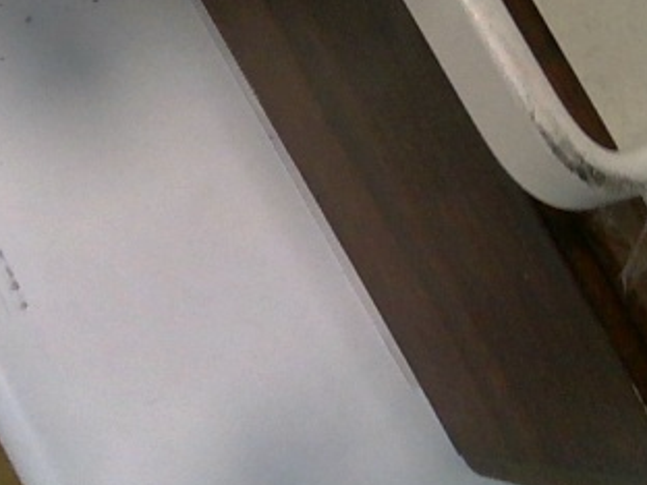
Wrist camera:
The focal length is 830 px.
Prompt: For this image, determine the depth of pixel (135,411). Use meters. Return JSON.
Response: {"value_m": 0.262}

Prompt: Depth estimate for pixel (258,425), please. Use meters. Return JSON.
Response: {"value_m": 0.275}

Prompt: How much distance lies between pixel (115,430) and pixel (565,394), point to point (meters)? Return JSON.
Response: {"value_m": 0.136}

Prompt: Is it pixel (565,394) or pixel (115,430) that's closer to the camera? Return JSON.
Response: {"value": "pixel (565,394)"}

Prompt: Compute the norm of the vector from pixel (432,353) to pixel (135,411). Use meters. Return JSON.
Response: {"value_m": 0.097}

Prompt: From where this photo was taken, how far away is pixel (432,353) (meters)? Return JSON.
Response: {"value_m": 0.270}

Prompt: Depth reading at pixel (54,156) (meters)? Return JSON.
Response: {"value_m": 0.266}

